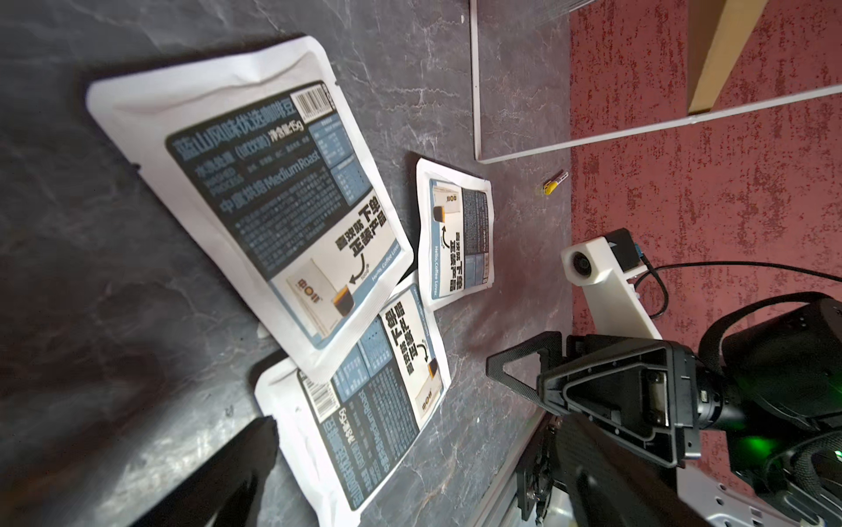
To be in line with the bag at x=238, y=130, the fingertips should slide 2.7 in left.
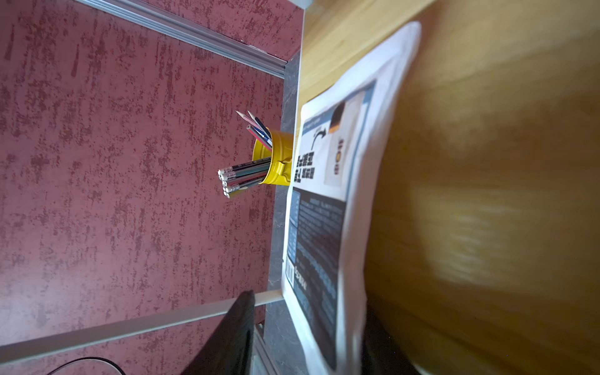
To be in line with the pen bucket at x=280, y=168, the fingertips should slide 1.1 in left.
